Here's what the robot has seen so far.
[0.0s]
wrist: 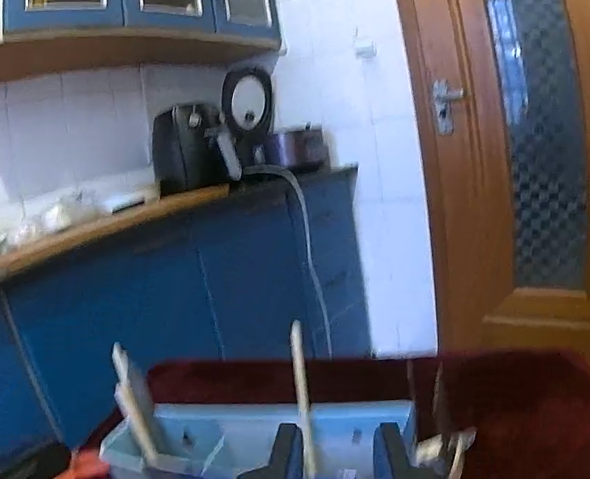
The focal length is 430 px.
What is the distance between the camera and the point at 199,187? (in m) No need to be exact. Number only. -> 1.2
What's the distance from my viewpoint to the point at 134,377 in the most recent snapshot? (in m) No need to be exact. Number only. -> 0.3
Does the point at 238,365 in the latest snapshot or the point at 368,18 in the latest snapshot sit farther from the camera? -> point at 368,18 in the latest snapshot
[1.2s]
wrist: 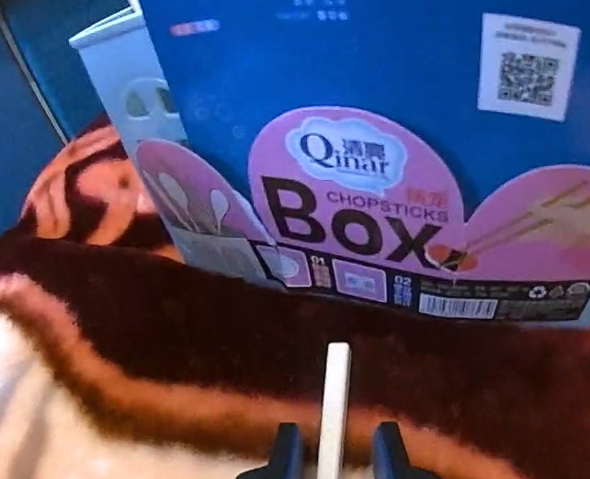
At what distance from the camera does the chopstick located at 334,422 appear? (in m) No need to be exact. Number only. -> 0.1
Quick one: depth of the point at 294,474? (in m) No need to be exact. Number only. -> 0.1
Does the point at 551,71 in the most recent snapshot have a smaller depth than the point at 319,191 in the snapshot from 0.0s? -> yep
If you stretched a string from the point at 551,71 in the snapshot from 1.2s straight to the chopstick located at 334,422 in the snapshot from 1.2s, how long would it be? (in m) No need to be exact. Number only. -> 0.1
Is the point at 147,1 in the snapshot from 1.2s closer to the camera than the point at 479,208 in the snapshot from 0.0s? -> yep
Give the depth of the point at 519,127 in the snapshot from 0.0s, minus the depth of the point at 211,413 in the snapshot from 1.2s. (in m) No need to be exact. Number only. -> 1.1
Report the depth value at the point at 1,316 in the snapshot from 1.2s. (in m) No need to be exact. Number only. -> 0.2
